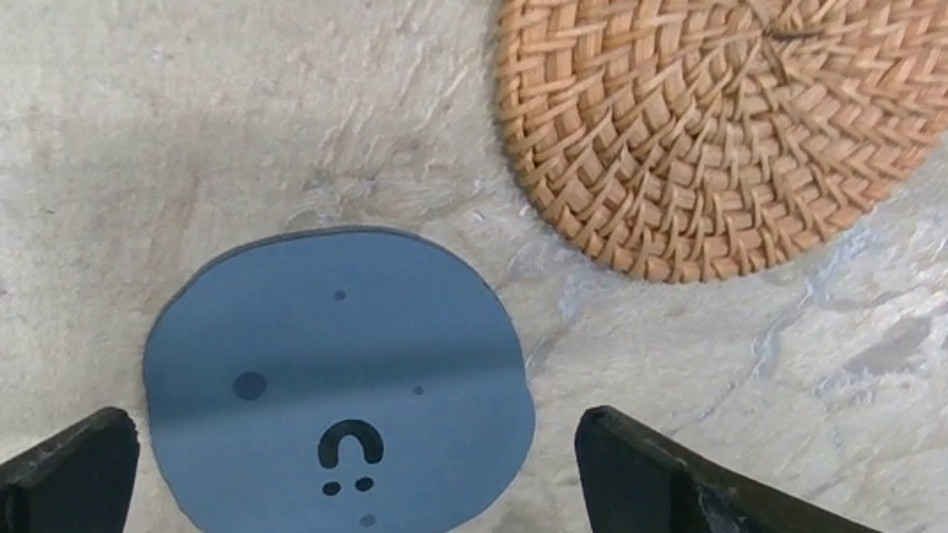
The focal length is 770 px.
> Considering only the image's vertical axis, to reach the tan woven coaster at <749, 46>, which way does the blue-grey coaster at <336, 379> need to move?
Up
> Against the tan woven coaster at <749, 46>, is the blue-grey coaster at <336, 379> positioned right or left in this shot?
Left
